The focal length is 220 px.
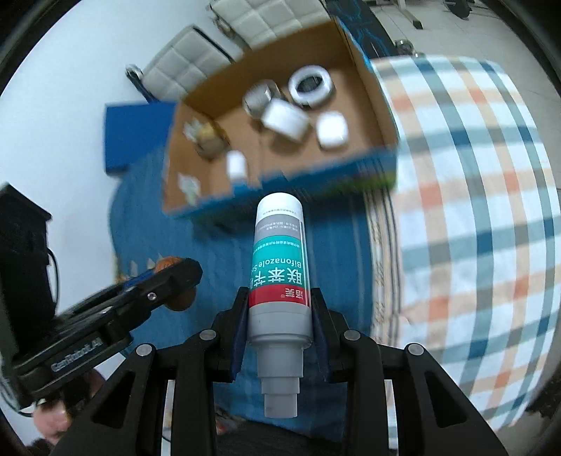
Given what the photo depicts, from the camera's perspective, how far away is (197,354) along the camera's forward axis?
0.062m

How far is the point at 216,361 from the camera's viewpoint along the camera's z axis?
0.064 m

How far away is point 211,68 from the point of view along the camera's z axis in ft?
1.918

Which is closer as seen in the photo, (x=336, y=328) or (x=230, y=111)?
(x=336, y=328)

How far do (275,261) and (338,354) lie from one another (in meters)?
0.057

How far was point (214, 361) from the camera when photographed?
64 millimetres

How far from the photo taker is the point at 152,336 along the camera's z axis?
347 mm

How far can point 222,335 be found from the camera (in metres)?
0.078

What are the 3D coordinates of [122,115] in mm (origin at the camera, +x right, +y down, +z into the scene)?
(-518, -375, 463)

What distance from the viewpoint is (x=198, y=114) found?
1.072 feet

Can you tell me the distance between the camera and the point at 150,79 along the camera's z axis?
538mm

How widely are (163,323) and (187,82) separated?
80.8 cm

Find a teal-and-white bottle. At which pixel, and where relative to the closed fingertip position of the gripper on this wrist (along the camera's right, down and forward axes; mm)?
[279,266], offset (-4, -20, -20)

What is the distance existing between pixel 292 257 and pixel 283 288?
0.019 m

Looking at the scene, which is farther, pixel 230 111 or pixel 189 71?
pixel 189 71

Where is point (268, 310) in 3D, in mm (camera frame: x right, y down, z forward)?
(-8, 36, 97)

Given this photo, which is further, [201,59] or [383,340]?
[201,59]

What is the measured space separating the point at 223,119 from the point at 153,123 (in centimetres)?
39.5
